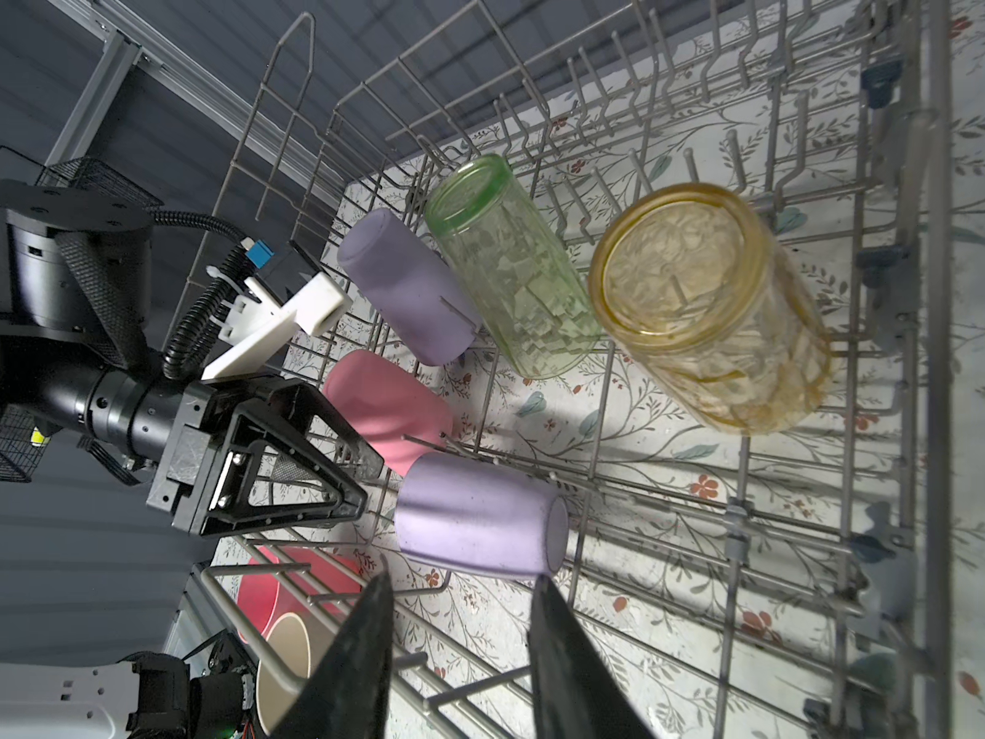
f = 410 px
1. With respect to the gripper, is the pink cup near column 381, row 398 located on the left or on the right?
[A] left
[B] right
A
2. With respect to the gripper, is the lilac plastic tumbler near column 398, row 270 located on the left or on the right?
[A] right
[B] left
B
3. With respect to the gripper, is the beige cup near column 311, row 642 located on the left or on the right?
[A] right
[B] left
B
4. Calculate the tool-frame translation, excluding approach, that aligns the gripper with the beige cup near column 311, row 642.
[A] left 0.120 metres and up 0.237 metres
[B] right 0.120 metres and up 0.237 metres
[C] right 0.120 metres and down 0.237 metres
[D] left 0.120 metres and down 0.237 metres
D
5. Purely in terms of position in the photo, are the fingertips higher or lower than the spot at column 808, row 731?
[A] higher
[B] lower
A
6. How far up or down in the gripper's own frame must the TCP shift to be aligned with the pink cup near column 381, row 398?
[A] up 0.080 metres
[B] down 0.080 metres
B
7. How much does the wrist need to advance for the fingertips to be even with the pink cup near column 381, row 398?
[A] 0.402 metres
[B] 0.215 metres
B
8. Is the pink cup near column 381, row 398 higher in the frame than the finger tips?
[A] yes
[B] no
A
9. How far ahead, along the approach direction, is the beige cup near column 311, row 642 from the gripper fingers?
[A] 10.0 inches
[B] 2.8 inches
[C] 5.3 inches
C
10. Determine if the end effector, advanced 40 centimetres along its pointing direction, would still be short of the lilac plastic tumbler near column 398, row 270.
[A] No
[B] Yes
A
